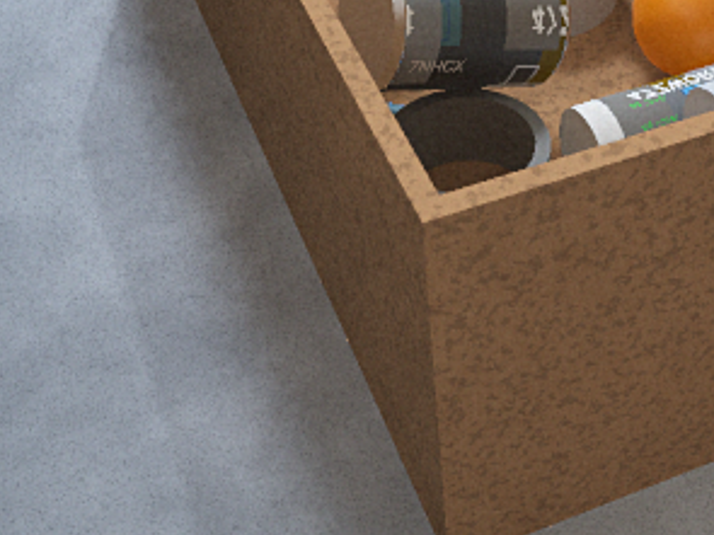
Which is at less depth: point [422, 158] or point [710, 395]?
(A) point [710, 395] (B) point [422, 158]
(A)

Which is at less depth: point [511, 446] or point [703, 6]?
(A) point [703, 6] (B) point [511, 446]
(B)

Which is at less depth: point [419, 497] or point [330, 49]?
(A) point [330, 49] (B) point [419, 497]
(A)

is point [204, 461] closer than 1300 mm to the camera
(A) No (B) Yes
(B)

